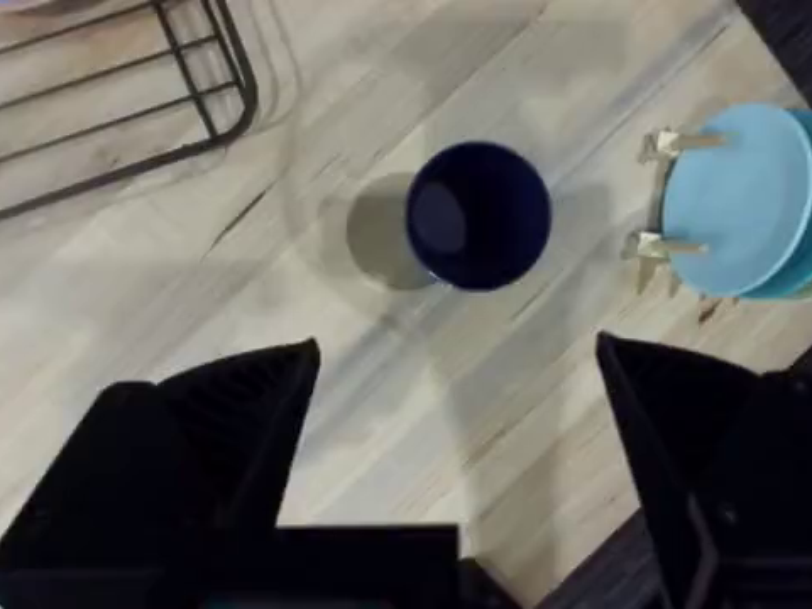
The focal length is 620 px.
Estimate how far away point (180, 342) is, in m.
0.397
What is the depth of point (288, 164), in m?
0.393
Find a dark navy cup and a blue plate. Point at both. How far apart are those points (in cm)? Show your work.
Dark navy cup: pixel (477, 195), depth ~ 39.4 cm
Blue plate: pixel (743, 183), depth ~ 36.2 cm
Offset across the image ~ 15.4 cm
Depth offset = 39.4 - 36.2 = 3.2 cm
Total distance = sqrt(offset across the image**2 + depth offset**2) = sqrt(15.4**2 + 3.2**2) = 15.7 cm
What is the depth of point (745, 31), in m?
0.427
